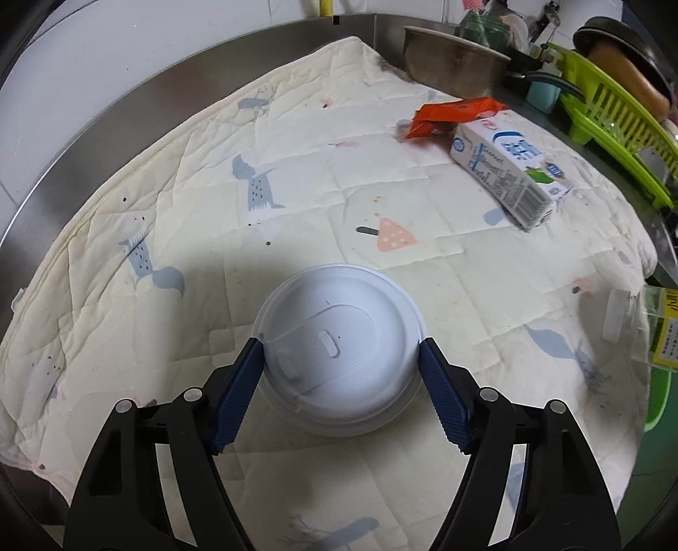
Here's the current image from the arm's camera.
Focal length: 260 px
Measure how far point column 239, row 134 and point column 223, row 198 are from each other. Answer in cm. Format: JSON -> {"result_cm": 8.3}
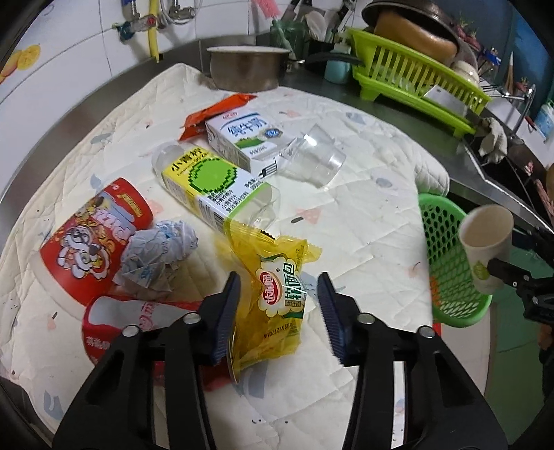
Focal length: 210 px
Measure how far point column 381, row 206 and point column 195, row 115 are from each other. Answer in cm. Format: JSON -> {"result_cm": 25.9}
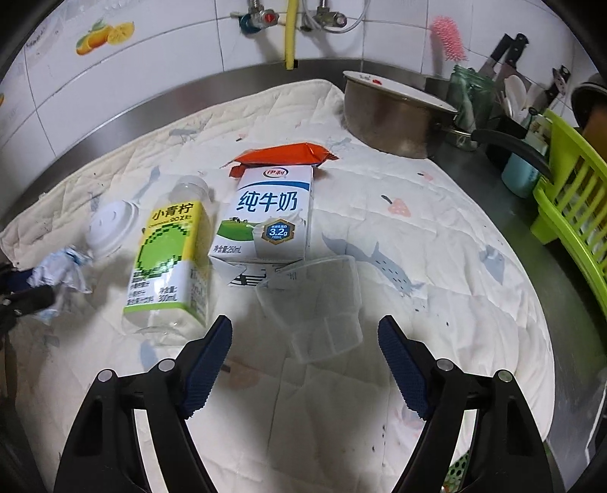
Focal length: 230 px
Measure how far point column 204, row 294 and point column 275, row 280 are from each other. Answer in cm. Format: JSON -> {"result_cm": 5.5}
